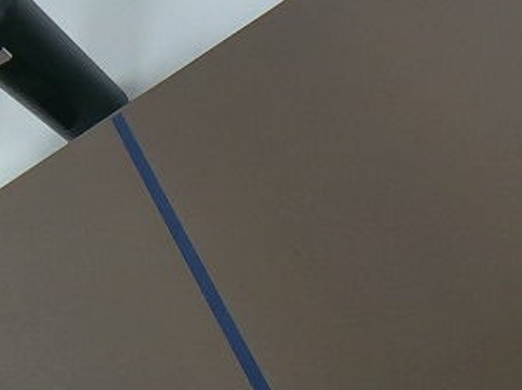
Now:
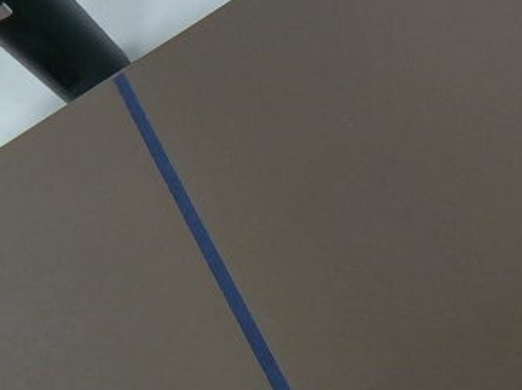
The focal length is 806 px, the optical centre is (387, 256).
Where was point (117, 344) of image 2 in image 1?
[118, 379]
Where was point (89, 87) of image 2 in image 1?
[88, 127]
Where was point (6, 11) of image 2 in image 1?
[6, 55]
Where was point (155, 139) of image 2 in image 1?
[152, 177]
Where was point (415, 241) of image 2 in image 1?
[407, 273]
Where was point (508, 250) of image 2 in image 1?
[499, 280]
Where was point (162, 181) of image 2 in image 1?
[160, 218]
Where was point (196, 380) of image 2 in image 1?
out of view
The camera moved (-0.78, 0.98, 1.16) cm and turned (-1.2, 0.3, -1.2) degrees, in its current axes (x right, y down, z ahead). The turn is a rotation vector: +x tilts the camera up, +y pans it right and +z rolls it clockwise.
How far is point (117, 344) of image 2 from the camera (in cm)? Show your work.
In image 1: (118, 379)
Lens distortion: small
With the camera's turn undone = (118, 379) rotated by (1.2, -0.3, 1.2) degrees = (112, 356)
Parallax in y = 356 - 344 = 12 px
Pixels from centre = 356 - 256 = 100 px
Depth = (focal length · move down - pixels from centre · move ahead) / parallax = (806 · 0.98 - 100 · 1.16) / 12 = (789.88 - 116) / 12 = 673.88 / 12 = 56.2 cm
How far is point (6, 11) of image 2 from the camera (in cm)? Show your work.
In image 1: (6, 55)
Lens distortion: small
With the camera's turn undone = (6, 55) rotated by (1.2, -0.3, 1.2) degrees = (3, 28)
Parallax in y = 28 - 11 = 17 px
Pixels from centre = 28 - 256 = -228 px
Depth = (focal length · move down - pixels from centre · move ahead) / parallax = (806 · 0.98 - (-228) · 1.16) / 17 = (789.88 - (-264.48)) / 17 = 1054.36 / 17 = 62.0 cm
